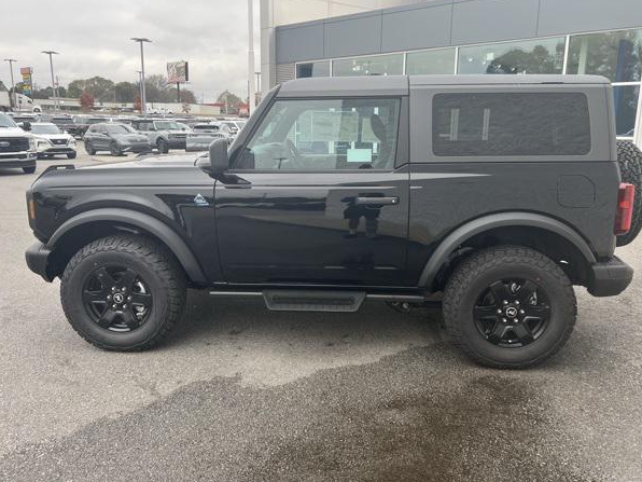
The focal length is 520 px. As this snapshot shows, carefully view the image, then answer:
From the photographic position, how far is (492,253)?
11.2ft

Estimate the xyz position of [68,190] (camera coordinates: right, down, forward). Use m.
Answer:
(-1.77, -0.36, 3.68)

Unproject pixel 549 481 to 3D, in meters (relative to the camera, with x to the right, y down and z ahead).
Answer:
(1.05, 1.10, 2.42)

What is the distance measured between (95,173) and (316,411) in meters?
2.26

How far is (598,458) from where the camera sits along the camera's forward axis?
8.45 ft

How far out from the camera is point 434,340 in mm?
4015

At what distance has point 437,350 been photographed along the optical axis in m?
3.82

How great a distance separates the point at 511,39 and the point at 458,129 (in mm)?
10750

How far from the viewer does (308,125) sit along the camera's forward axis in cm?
352

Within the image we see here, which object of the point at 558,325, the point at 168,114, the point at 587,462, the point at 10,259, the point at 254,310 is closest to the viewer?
the point at 587,462

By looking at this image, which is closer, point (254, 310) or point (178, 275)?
point (178, 275)

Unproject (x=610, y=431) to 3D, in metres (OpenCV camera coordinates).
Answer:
(1.55, 1.02, 2.81)

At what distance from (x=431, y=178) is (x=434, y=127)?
1.09ft

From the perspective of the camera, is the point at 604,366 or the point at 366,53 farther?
the point at 366,53

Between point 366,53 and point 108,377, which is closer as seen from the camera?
point 108,377

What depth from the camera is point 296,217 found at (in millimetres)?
3462

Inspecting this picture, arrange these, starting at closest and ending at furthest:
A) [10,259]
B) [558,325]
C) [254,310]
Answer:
[558,325], [254,310], [10,259]

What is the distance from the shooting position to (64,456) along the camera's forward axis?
2.58m

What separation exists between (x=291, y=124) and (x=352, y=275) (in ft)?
3.62

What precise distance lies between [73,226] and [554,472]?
325cm

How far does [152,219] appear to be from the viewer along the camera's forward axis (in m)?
3.60

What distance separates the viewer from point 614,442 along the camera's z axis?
2.71 metres

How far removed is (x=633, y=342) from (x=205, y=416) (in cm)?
318
